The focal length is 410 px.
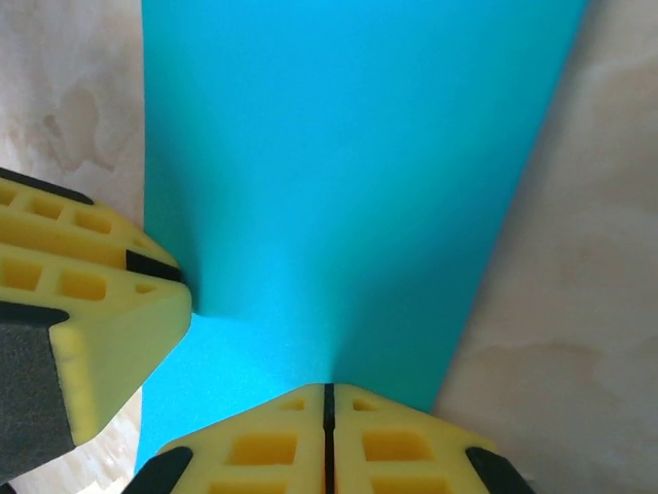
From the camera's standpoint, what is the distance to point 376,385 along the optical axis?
86mm

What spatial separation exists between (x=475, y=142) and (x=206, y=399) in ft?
0.357

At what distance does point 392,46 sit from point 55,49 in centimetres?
12.3

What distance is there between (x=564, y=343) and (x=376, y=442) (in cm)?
3.5

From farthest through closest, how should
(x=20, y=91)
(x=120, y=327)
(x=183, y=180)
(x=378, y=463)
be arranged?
(x=20, y=91), (x=183, y=180), (x=120, y=327), (x=378, y=463)

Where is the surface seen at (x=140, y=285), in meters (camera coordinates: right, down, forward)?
(-0.047, 0.008, 0.100)

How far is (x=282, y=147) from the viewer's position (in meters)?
0.086

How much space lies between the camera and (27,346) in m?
0.074

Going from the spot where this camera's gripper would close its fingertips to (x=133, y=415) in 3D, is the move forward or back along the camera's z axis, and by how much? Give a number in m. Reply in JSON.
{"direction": "forward", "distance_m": 0.069}

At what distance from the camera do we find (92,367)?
0.273 ft

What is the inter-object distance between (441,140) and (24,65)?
0.160 m

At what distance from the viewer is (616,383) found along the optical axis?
6.1 centimetres

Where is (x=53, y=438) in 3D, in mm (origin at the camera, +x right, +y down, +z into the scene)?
(-60, 41, 87)

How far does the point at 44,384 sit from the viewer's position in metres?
0.079

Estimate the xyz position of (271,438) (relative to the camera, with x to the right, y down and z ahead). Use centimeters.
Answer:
(-1.0, 3.3, 7.0)

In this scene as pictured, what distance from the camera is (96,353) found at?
0.083 meters

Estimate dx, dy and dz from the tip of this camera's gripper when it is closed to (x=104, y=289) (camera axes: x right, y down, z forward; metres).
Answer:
(-0.053, -0.026, 0.001)

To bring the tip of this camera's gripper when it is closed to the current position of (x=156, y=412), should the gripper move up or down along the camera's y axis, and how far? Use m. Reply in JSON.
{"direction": "down", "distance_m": 0.024}

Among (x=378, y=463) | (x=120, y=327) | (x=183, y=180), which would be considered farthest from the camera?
(x=183, y=180)

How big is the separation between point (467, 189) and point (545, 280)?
1.9 centimetres

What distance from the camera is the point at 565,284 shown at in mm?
62

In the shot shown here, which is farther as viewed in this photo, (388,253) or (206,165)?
(206,165)

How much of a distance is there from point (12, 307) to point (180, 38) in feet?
0.228

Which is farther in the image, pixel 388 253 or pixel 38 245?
pixel 38 245

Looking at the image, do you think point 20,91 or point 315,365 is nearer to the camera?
point 315,365

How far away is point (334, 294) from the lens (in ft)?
0.286

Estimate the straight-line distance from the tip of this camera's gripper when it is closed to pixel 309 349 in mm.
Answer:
13
